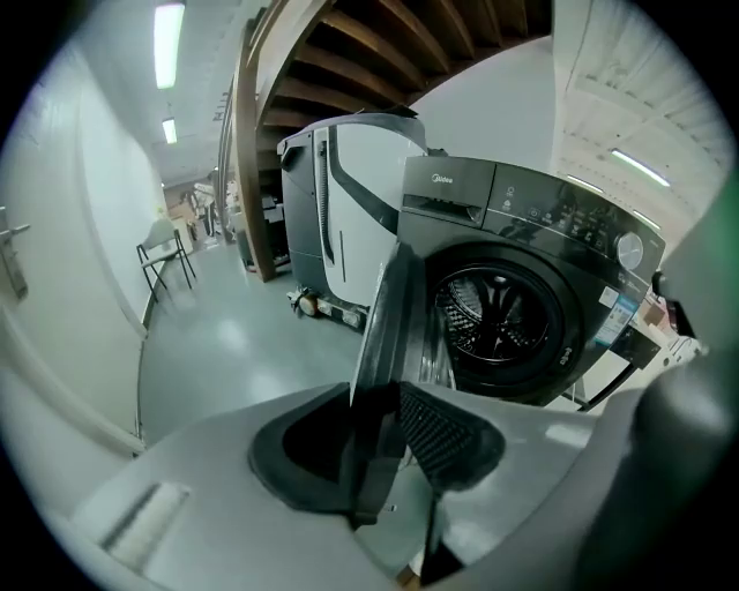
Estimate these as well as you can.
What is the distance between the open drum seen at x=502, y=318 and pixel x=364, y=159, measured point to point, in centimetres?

89.9 centimetres

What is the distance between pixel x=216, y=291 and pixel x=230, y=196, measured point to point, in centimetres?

89.7 centimetres

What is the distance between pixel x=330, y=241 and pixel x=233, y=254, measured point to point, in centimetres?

208.0 centimetres

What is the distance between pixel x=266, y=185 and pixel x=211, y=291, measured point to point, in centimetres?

112.5 centimetres

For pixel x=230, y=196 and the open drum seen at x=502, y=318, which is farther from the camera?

pixel x=230, y=196

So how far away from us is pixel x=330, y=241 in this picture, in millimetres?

721 millimetres

